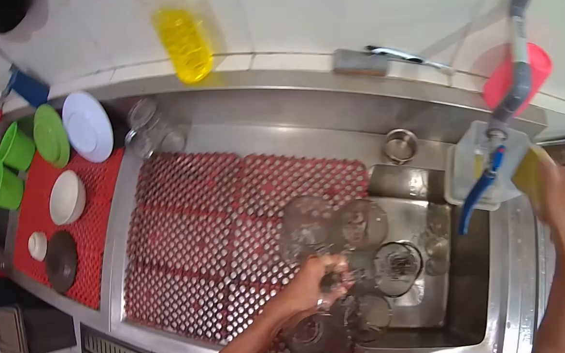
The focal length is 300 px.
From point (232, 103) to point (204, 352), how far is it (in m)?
0.55

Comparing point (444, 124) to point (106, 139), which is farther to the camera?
point (106, 139)

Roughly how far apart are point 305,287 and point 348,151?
13.08 inches

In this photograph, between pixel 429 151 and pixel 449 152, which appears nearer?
pixel 449 152

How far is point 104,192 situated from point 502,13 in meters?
0.97

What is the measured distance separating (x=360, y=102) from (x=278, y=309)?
1.326ft

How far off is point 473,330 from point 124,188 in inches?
38.36

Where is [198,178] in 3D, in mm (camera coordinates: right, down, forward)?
(-202, 1, 690)

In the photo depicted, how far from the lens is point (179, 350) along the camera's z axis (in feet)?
1.89

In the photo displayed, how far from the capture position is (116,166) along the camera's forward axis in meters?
0.74

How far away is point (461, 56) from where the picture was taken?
46.3cm

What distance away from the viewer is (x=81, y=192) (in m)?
0.72

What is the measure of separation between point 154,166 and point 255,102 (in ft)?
1.02

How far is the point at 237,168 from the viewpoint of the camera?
68.3cm

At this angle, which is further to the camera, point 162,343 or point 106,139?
point 106,139

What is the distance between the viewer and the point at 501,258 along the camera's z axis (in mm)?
506

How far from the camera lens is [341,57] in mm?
531

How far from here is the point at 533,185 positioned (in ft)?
0.97

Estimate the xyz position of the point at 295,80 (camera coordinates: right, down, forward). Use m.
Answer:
(0.020, -0.187, 0.564)

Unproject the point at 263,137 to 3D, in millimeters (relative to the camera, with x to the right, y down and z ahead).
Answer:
(-43, -87, 671)

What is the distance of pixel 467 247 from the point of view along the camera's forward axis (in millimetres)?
686
